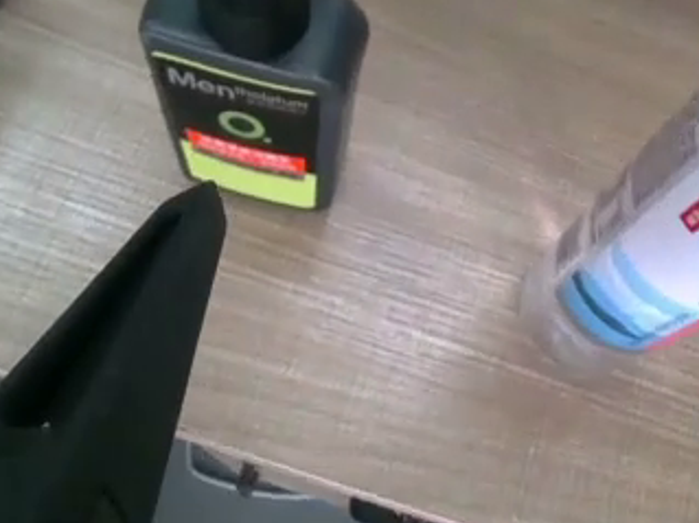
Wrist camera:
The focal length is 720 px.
Input: How far are the surface at (513, 359) and the pump bottle at (239, 66) from each other?
a: 0.059 m b: 0.165 m c: 0.099 m
Output: b: 0.165 m
Input: distance from camera to the pump bottle at (239, 66)?
a: 0.402 m b: 0.221 m c: 0.122 m d: 0.730 m
Output: b: 0.221 m
Input: What depth does the camera see the surface at (266, 217) at?
a: 0.644 m b: 0.312 m c: 0.924 m d: 0.448 m
Output: b: 0.312 m
Input: How far would I have to move to get from the surface at (331, 239) to the surface at (331, 132) in a straight line?
a: 0.139 m b: 0.074 m
Output: b: 0.074 m
Input: The surface at (5, 156) and the surface at (93, 419): which one is nearer to the camera?
a: the surface at (5, 156) b: the surface at (93, 419)
Output: b: the surface at (93, 419)
